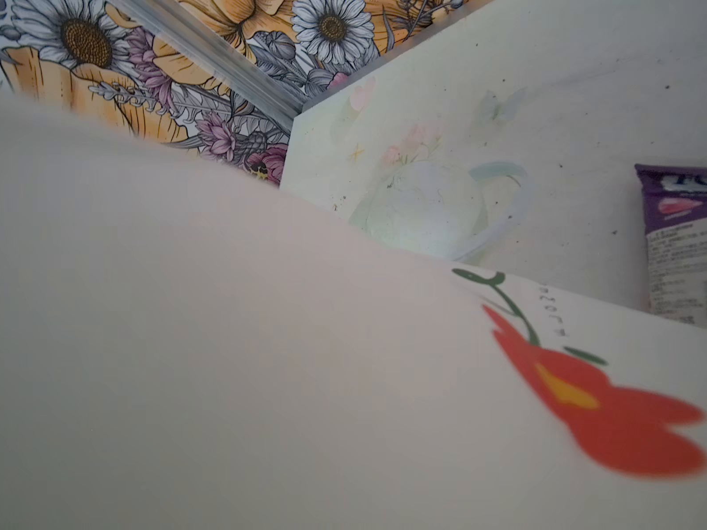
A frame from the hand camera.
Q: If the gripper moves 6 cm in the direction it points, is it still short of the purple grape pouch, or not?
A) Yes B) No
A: A
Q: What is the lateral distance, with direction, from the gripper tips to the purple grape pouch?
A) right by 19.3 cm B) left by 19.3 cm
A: A
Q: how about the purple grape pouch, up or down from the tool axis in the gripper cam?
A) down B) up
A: B
